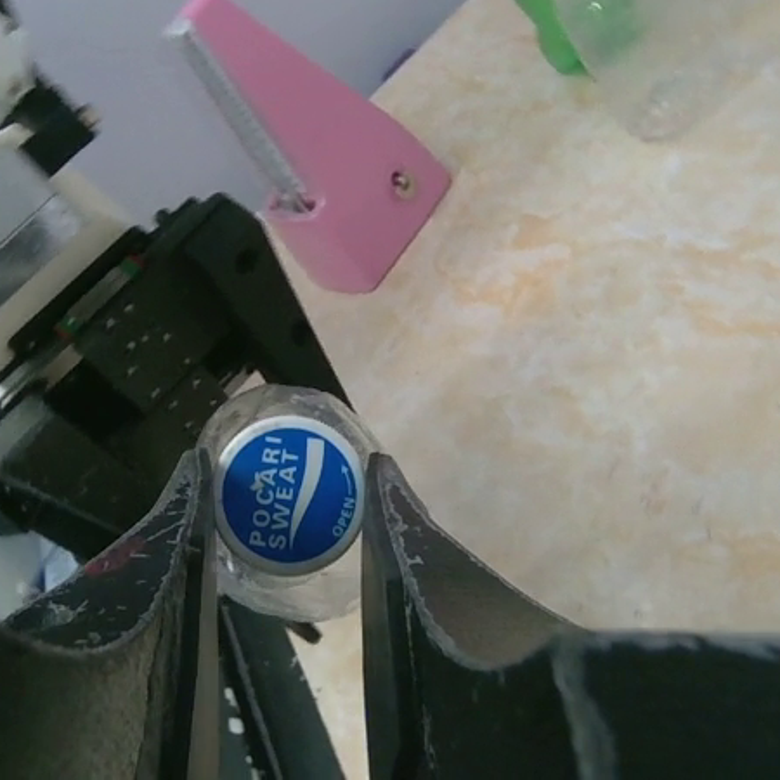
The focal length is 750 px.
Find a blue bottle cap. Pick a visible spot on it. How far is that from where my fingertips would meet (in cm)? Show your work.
Where the fingertips would meet: at (300, 472), depth ≈ 14.9 cm
Blue bottle cap: at (286, 477), depth ≈ 13.3 cm
Ahead = object depth − fingertip depth = 13.3 − 14.9 = -1.6 cm
Right of the fingertips ≈ -0.2 cm
Down from the fingertips ≈ -0.1 cm
Distance = √(ahead² + right² + down²) = √((-1.6)² + (-0.2)² + (-0.1)²) = 1.6 cm
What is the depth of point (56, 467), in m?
0.201
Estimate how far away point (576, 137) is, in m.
0.462
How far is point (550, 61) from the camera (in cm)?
50.4
